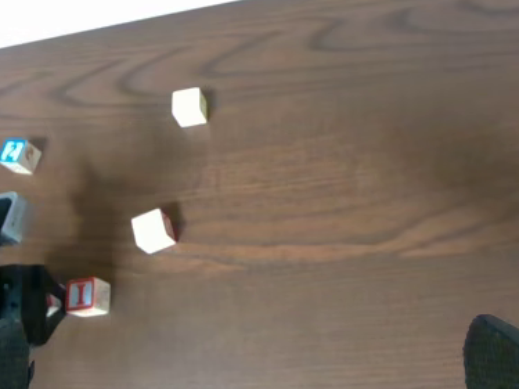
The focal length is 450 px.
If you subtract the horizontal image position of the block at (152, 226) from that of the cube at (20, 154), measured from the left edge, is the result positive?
no
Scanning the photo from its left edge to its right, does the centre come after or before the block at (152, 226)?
after
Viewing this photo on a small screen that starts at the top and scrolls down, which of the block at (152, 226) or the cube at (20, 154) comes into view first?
the cube
